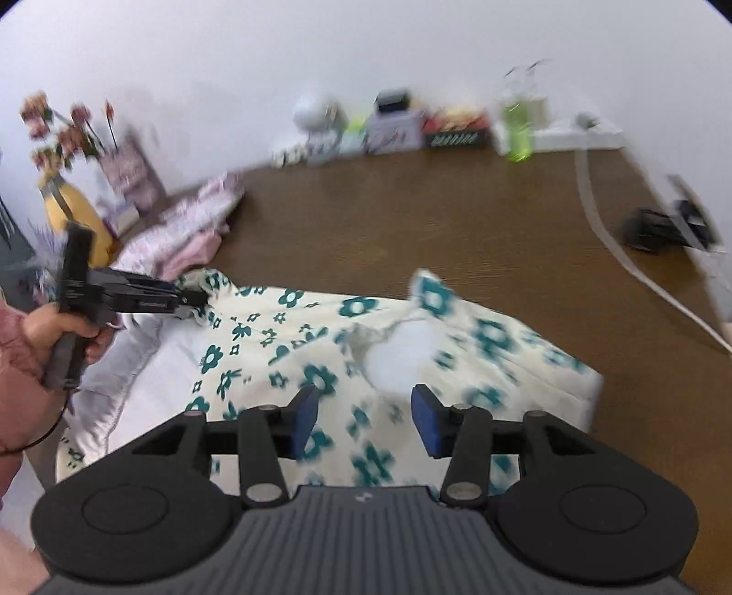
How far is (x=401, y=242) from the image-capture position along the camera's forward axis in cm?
36.4

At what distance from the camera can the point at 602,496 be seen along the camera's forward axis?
46 mm

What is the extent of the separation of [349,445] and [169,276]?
0.405 metres

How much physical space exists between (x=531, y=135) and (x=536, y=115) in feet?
0.107

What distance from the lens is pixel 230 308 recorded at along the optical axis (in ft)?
1.158

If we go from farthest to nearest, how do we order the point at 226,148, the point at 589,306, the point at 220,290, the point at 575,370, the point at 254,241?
the point at 226,148, the point at 254,241, the point at 220,290, the point at 589,306, the point at 575,370

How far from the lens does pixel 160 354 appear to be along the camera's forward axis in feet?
1.121

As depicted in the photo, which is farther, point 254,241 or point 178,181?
point 178,181

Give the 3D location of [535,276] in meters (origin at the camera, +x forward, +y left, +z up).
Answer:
(0.281, -0.149, 0.031)

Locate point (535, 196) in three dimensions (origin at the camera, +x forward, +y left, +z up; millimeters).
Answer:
(359, -198, 136)

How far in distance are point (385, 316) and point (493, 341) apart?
94 millimetres

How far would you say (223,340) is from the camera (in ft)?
1.061

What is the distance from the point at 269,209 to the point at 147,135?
633mm

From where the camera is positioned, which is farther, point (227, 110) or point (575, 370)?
point (227, 110)

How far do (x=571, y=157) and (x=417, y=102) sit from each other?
11.46 inches

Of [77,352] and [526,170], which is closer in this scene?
[77,352]

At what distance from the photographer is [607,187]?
1.106 ft

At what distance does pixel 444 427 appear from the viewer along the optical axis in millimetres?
91

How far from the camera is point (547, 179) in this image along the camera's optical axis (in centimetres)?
37.8

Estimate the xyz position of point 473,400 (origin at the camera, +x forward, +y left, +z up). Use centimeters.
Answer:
(21.1, -6.8, -5.8)

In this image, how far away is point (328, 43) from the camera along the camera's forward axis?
48.8 centimetres

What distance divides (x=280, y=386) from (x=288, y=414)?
0.170 m

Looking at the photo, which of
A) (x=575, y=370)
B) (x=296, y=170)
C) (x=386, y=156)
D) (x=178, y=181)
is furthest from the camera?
(x=178, y=181)
